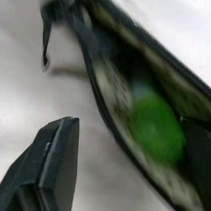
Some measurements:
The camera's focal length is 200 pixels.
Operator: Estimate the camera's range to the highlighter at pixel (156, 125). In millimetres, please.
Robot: 102
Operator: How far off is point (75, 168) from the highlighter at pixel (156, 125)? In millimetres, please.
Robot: 46
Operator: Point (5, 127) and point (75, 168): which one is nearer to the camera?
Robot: point (75, 168)
